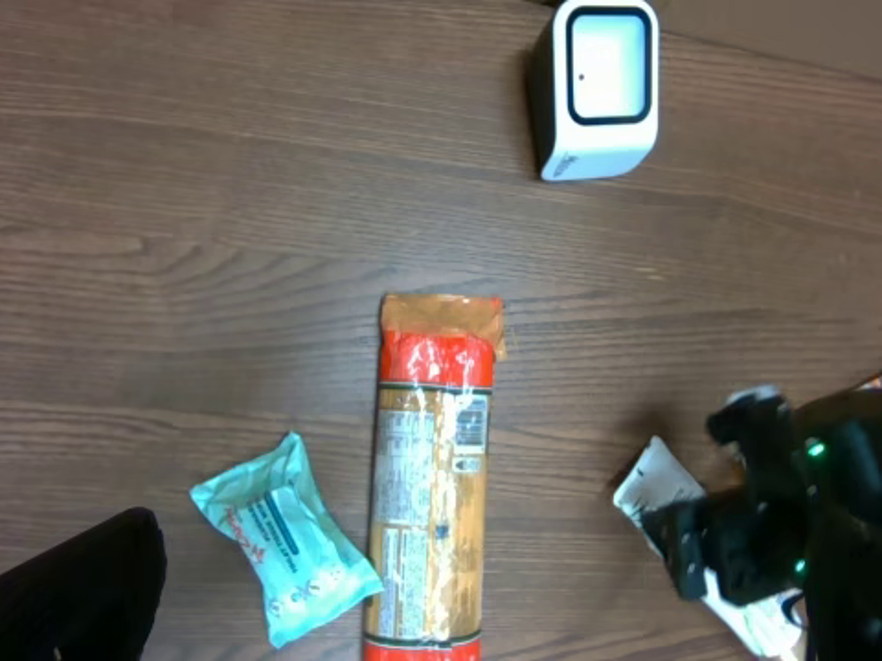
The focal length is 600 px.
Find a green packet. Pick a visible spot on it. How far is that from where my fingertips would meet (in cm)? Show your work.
Where the fingertips would meet: pixel (464, 543), depth ~ 9.5 cm
Green packet: pixel (260, 504), depth ~ 40.5 cm
Forward = object depth - fingertip depth = 40.5 - 9.5 = 31.0 cm
Right of the fingertips ~ -14.2 cm
Down from the fingertips ~ 8.3 cm
Total distance = sqrt(forward**2 + right**2 + down**2) = sqrt(31.0**2 + (-14.2)**2 + 8.3**2) = 35.1 cm
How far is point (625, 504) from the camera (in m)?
0.498
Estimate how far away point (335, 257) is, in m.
0.470
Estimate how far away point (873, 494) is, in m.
0.297
